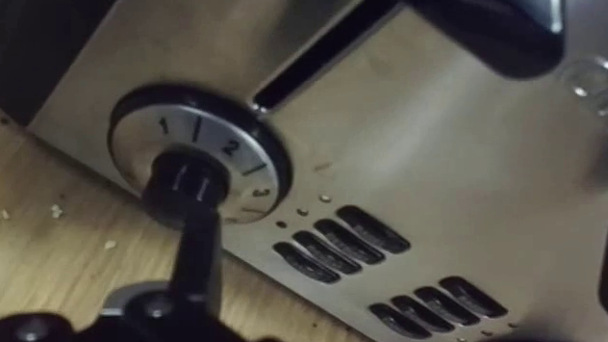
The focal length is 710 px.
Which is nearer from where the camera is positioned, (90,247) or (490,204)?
(490,204)

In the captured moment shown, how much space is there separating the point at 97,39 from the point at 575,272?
141 mm

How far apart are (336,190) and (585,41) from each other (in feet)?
0.250

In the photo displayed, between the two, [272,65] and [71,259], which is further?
[71,259]

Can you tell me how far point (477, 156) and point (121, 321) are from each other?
9.4cm

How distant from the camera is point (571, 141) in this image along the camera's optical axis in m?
0.159

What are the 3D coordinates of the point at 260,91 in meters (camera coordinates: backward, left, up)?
(-0.167, 0.010, 0.019)

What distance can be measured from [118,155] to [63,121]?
0.77 inches

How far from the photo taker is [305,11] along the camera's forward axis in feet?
0.481

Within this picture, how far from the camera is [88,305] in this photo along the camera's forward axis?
0.207 meters

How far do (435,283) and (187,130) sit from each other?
92 millimetres

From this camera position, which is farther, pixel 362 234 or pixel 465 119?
pixel 362 234

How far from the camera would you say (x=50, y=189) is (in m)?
0.214

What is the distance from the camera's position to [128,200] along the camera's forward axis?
228mm

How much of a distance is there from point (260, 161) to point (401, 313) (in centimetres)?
8.8

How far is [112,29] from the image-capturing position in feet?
0.536

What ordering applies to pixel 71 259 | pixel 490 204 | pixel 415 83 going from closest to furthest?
pixel 415 83
pixel 490 204
pixel 71 259

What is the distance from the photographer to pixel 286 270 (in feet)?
0.755

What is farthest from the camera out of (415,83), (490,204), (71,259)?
(71,259)

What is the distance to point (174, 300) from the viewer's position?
11.8 cm

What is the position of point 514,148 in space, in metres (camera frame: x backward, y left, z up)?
(-0.165, -0.049, 0.005)

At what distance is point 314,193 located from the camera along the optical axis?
0.636ft

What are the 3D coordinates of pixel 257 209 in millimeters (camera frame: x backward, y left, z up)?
(-193, 13, -10)
